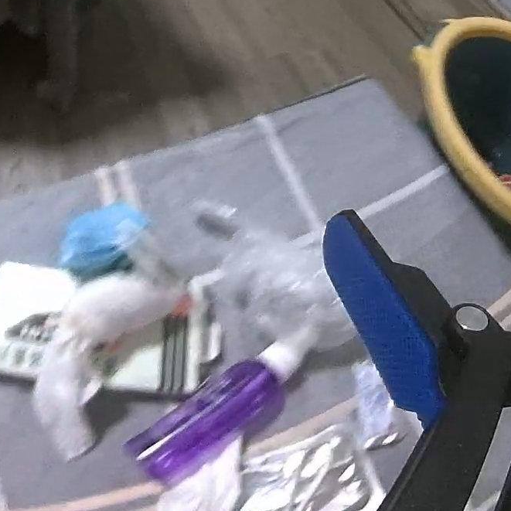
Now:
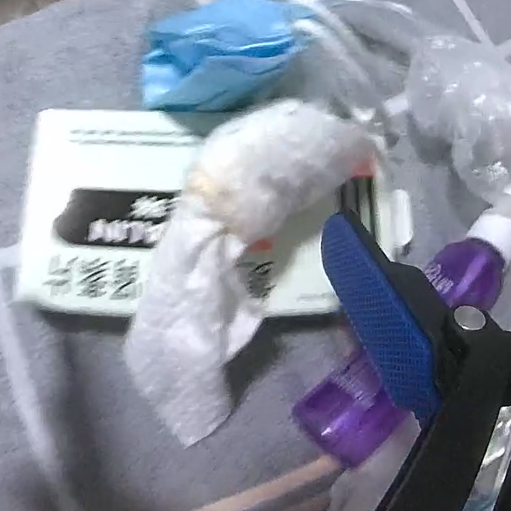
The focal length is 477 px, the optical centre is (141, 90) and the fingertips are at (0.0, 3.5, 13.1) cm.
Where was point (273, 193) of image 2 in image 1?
[107, 319]
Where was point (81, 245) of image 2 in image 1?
[15, 338]
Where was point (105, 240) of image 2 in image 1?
[28, 336]
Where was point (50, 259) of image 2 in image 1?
out of view
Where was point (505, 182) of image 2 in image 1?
[286, 326]
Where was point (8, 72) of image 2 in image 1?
out of view
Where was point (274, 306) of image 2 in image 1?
[116, 381]
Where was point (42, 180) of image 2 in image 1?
out of view
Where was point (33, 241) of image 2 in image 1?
out of view
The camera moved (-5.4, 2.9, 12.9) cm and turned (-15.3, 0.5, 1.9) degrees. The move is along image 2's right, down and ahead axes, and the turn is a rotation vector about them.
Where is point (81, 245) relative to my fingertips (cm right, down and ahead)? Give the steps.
In image 1: (15, 338)
Lens distortion: too large to triangulate
Estimated depth ≈ 14.6 cm
Right of the camera ≈ -1.9 cm
Down from the camera ≈ 4.9 cm
Offset = (right, down, depth) − fingertips = (-1.9, 4.9, 14.6) − (0.0, 3.5, 13.1) = (-1.9, 1.4, 1.5) cm
Between the fingers? no
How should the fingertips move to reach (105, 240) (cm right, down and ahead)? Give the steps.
In image 1: (28, 336)
Lens distortion: too large to triangulate
Estimated depth ≈ 14.7 cm
Right of the camera ≈ -1.2 cm
Down from the camera ≈ 4.8 cm
Offset = (right, down, depth) − fingertips = (-1.2, 4.8, 14.7) − (0.0, 3.5, 13.1) = (-1.2, 1.3, 1.6) cm
Between the fingers? maybe
